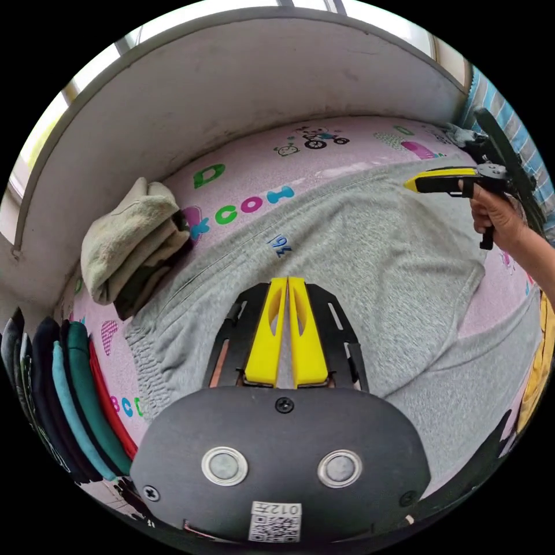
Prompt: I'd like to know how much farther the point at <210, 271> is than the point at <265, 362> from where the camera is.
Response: Roughly 174 mm

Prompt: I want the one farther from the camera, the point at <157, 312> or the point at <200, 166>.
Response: The point at <200, 166>

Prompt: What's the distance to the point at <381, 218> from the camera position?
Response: Roughly 220 mm

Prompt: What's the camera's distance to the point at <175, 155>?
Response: Roughly 342 mm

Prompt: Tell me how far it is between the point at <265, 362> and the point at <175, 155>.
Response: Roughly 596 mm

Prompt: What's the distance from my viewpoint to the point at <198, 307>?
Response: Roughly 221 mm

